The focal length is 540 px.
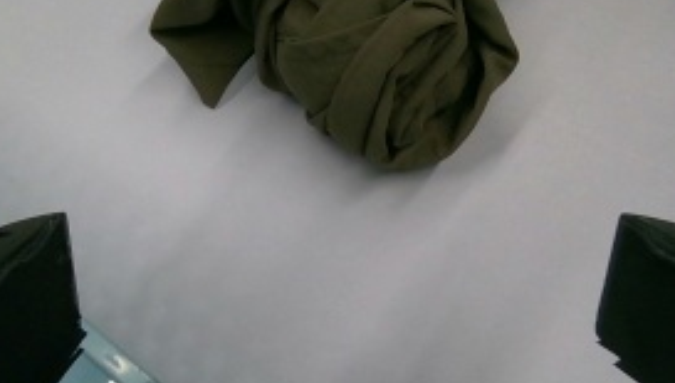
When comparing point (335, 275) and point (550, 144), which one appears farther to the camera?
point (550, 144)

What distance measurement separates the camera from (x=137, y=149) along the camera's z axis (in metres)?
0.230

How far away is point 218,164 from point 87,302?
76 mm

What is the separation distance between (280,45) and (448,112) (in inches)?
2.74

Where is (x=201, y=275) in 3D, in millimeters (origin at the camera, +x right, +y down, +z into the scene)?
(-52, 32, 201)

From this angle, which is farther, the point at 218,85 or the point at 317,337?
the point at 218,85

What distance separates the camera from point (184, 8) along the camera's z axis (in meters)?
0.209

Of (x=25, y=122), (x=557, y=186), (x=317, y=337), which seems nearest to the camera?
(x=317, y=337)

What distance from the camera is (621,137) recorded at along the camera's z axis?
0.226m

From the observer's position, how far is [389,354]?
0.610 ft

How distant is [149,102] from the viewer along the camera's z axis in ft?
0.794

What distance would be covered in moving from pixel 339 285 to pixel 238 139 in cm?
7.9

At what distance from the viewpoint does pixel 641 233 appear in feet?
0.275

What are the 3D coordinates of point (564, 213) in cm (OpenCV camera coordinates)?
(8.6, 0.9, 21.1)

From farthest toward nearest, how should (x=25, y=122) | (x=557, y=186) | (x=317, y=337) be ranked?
(x=25, y=122), (x=557, y=186), (x=317, y=337)

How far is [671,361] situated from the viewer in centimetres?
7.9

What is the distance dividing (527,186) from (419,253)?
0.052 m

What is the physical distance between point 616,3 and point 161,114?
0.215m

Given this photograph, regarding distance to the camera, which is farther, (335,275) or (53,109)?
(53,109)

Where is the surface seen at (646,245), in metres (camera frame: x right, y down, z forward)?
(0.045, 0.008, 0.082)

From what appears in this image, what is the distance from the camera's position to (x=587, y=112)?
23.3 cm

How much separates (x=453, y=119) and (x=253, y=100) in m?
0.088

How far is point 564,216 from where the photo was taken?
0.689 ft
